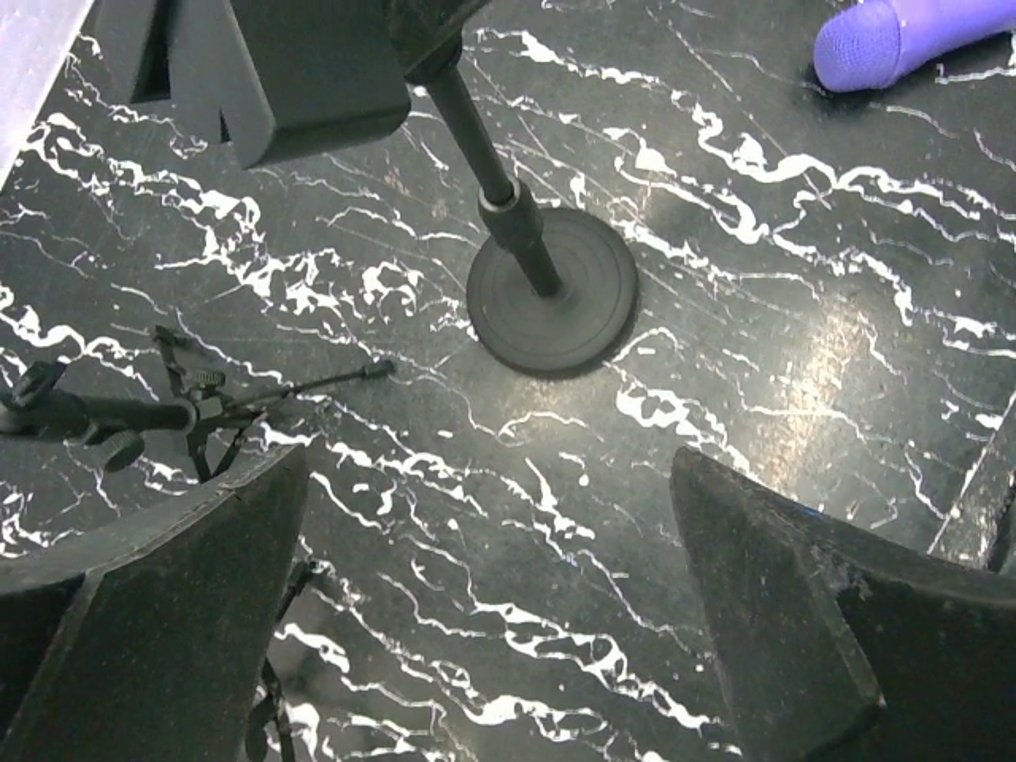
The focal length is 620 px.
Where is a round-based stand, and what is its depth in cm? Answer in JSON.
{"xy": [556, 337], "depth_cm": 39.3}
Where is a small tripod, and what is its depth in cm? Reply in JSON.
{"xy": [40, 411], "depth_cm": 25.2}
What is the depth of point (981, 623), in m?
0.055
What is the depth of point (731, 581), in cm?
11.3
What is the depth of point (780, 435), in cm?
37.9
